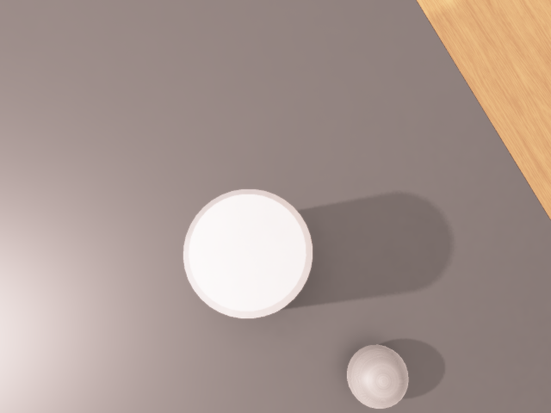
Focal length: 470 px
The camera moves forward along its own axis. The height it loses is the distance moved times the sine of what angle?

79°

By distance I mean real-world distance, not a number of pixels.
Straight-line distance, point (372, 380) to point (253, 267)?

12 cm

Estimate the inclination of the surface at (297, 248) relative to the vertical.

90°

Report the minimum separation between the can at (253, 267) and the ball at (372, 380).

6 cm

